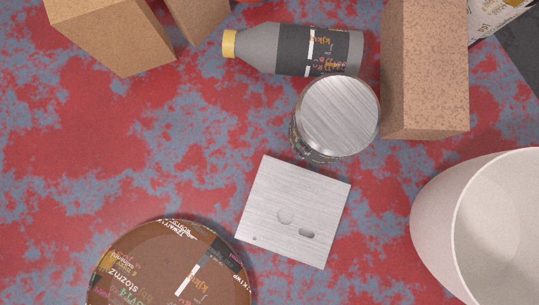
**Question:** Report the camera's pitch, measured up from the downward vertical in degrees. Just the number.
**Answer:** 6

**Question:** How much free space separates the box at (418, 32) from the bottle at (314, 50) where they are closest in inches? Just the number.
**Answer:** 1.3

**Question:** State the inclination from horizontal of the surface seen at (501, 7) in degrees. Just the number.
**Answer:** 90

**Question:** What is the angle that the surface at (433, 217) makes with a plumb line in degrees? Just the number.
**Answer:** 2

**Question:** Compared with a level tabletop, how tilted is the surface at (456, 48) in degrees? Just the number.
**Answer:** 0

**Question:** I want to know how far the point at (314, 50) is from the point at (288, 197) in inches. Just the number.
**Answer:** 6.3

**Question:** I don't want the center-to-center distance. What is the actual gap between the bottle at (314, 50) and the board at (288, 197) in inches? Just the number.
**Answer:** 3.6

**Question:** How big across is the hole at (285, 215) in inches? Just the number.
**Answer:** 0.8

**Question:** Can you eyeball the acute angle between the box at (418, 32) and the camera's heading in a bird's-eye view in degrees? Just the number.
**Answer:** 1

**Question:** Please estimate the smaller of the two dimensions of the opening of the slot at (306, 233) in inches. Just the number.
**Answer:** 0.3

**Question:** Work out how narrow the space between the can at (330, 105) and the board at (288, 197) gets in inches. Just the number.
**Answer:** 0.3

